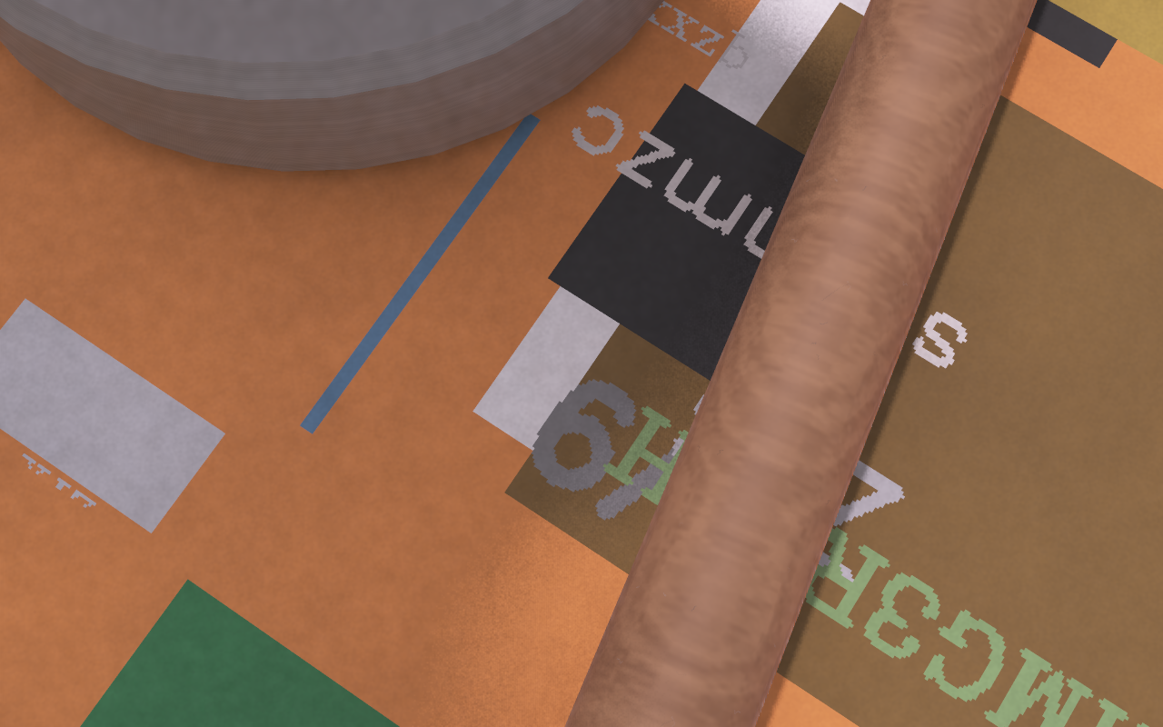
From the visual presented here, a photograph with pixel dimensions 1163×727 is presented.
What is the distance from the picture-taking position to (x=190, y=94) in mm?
220

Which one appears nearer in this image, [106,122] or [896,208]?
[896,208]

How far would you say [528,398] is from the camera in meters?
0.24

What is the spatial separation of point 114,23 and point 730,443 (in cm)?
10.9

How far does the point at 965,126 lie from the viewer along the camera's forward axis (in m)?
0.23

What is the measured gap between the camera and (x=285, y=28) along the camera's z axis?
21.7 centimetres

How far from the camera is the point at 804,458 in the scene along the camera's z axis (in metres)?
0.21

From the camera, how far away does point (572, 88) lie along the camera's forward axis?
248 mm

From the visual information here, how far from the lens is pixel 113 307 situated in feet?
0.80

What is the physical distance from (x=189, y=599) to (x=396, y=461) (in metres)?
0.04

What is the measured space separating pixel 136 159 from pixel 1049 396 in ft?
0.51

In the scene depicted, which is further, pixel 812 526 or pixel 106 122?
pixel 106 122

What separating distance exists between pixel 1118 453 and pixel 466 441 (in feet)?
0.34

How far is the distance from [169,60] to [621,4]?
2.75 inches

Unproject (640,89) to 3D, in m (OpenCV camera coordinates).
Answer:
(0.010, -0.047, 0.253)

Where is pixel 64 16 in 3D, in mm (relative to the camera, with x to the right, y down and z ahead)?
(-76, -51, 218)

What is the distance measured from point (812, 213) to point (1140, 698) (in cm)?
8.9

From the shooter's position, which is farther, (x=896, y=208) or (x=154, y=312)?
(x=154, y=312)

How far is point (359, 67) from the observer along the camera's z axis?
0.22 m

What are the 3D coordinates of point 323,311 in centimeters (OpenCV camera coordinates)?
(-4.2, -0.9, 24.3)

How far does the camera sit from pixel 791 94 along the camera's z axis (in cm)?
25.3
